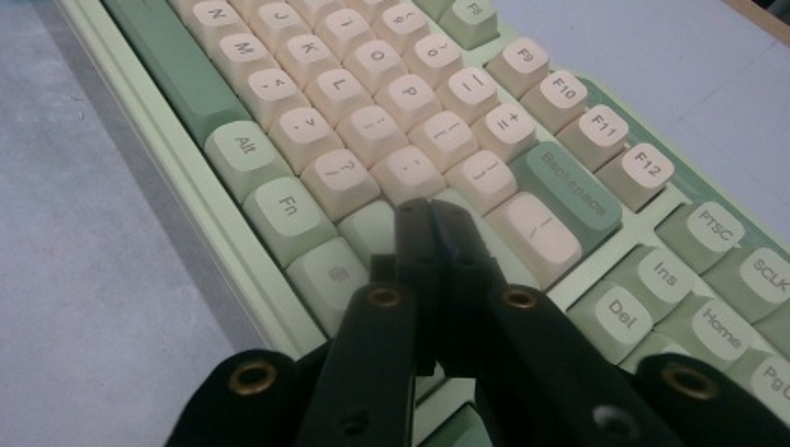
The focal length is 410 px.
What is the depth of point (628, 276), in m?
0.116
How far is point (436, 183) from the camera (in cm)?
12.2
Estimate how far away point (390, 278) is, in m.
0.083
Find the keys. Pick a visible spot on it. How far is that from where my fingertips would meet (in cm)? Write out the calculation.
Where the fingertips would meet: pixel (426, 247), depth ≈ 11.2 cm
Keys: pixel (410, 172), depth ≈ 12.0 cm
Ahead = object depth - fingertip depth = 12.0 - 11.2 = 0.8 cm
Right of the fingertips ≈ -0.4 cm
Down from the fingertips ≈ -2.2 cm
Total distance = √(ahead² + right² + down²) = √(0.8² + (-0.4)² + (-2.2)²) = 2.4 cm
